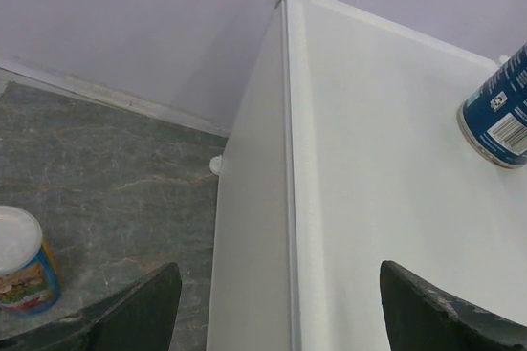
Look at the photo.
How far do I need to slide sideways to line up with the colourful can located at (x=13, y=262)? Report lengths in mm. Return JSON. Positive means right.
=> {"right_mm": -232}
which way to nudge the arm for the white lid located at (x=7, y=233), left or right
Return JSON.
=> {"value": "left"}
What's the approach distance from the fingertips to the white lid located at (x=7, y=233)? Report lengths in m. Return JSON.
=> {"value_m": 0.122}
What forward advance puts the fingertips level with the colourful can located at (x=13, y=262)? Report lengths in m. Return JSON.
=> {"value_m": 0.099}
